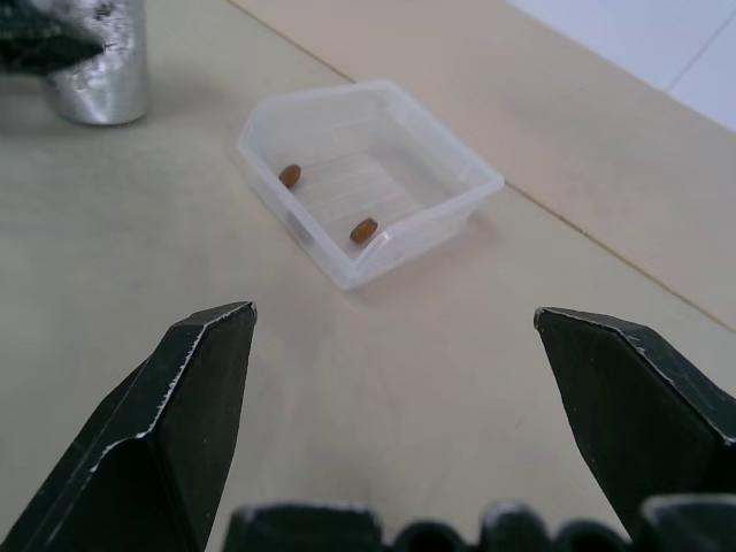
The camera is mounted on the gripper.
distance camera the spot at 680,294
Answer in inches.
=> 12.1
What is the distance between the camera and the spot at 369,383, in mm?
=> 193
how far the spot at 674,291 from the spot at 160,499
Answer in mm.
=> 347
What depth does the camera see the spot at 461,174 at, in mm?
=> 295
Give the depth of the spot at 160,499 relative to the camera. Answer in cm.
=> 6.2
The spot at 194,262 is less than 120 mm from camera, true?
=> no
